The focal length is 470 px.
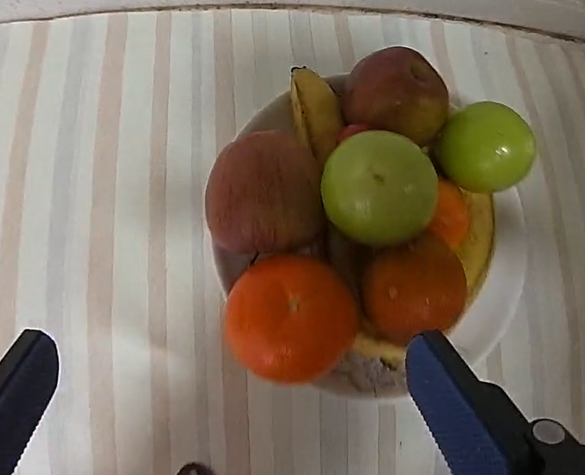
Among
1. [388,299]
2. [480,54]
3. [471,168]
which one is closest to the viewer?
[388,299]

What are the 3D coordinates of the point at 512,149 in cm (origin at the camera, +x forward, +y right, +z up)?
(23.8, 12.4, 4.6)

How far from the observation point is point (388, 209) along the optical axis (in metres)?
0.200

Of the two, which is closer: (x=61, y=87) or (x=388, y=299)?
(x=388, y=299)

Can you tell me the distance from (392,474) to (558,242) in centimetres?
21.5

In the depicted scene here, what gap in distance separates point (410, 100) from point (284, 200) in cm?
9.5

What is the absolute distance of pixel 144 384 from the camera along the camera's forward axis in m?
0.262

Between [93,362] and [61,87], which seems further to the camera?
[61,87]

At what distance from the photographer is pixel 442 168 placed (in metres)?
0.266

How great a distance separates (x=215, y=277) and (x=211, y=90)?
13.1 cm

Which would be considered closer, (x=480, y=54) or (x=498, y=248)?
(x=498, y=248)

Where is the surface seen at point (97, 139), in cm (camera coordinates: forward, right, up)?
(29.1, -13.0, 6.5)

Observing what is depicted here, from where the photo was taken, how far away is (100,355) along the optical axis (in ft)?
0.858

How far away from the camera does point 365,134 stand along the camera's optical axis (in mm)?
204

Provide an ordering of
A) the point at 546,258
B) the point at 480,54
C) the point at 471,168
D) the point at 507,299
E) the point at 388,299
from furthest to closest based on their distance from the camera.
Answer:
the point at 480,54 → the point at 546,258 → the point at 507,299 → the point at 471,168 → the point at 388,299

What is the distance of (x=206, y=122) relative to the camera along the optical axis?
307 millimetres

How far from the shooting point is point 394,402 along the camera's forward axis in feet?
0.937

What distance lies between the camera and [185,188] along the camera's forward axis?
0.294 metres

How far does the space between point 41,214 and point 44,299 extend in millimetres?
56

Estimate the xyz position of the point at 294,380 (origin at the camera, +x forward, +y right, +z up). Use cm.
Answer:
(21.7, 0.2, -6.8)

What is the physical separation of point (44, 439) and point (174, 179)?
7.42 inches

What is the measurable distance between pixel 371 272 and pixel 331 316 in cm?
2.9

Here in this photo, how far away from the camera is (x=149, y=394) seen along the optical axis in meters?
0.262
